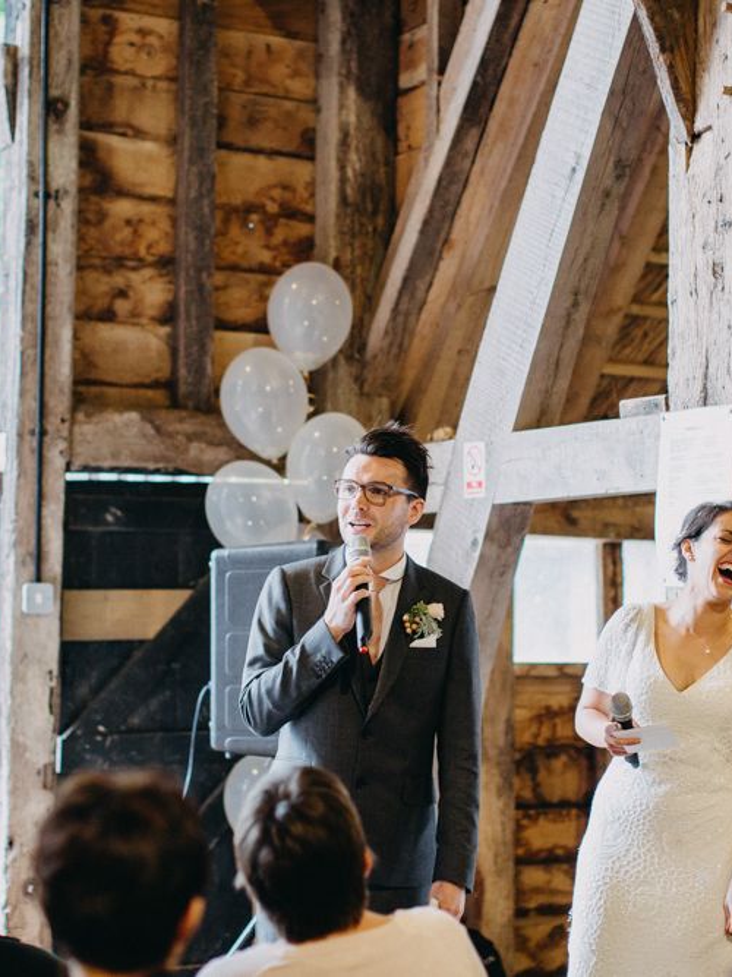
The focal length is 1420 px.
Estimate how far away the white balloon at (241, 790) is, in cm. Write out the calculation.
Opposite edges: (270, 757), (230, 828)
Real size ≈ 28.8 cm
Apparent size = √((270 - 230)² + (828 - 757)²) = 81 px
Depth = focal length · real size / apparent size = 1420 · 28.8 / 81 = 504.9 cm
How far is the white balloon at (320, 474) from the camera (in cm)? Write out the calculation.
Opposite edges: (342, 412), (306, 518)
Real size ≈ 38.6 cm
Apparent size = √((342 - 306)² + (518 - 412)²) = 112 px
Depth = focal length · real size / apparent size = 1420 · 38.6 / 112 = 489.4 cm
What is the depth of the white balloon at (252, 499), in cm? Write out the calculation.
Opposite edges: (204, 505), (296, 505)
Real size ≈ 32.2 cm
Apparent size = 296 - 204 = 92 px
Depth = focal length · real size / apparent size = 1420 · 32.2 / 92 = 497.0 cm
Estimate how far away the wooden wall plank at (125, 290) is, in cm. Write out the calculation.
Opposite edges: (75, 295), (174, 295)
Real size ≈ 37.1 cm
Apparent size = 174 - 75 = 99 px
Depth = focal length · real size / apparent size = 1420 · 37.1 / 99 = 532.1 cm
